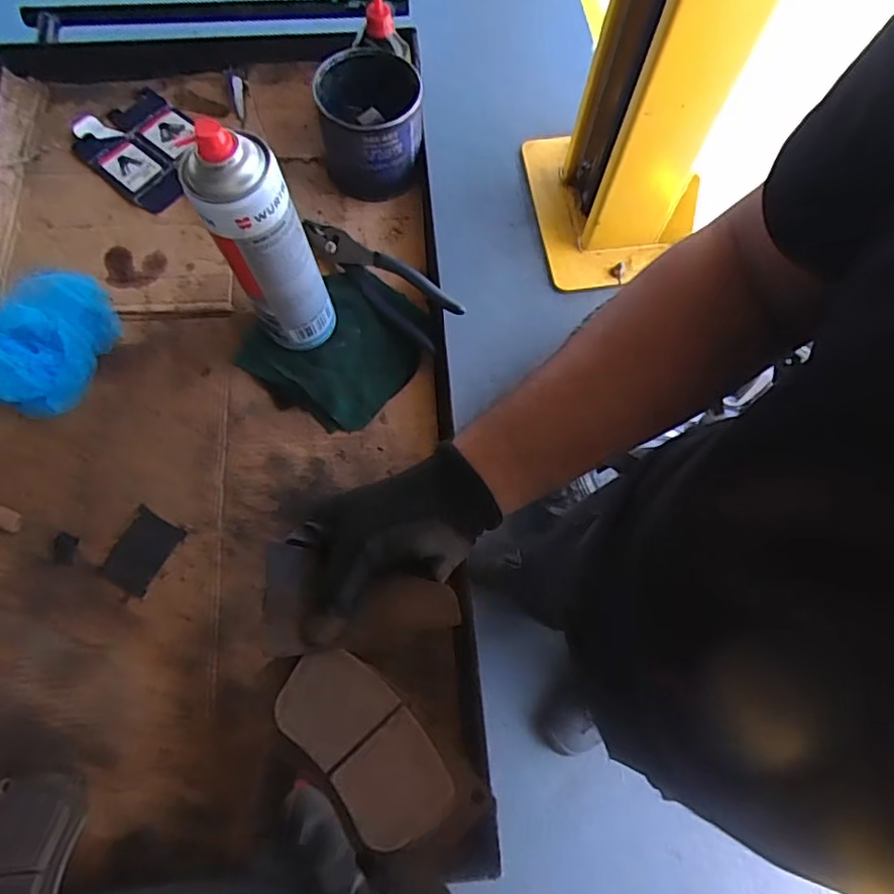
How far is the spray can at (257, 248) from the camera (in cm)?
49.0
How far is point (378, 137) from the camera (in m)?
0.567
